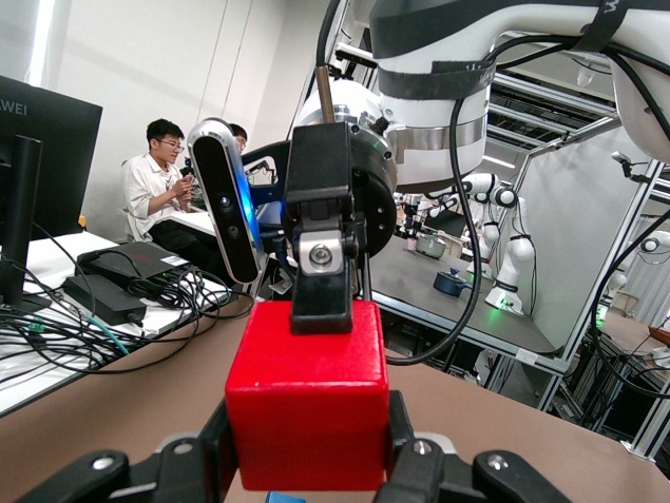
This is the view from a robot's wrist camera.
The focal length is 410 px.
Give me the range from the camera to the red block at [305, 393]. I need it in meters. -> around 0.116 metres
depth from camera for the point at [129, 195]
I need it in meters. -> around 2.392 metres
Which would the camera see as farther away: the point at [375, 24] or the point at [379, 370]? -> the point at [375, 24]
For this image, determine the depth of the point at [173, 323]. I need it in meters. -> around 0.953 metres
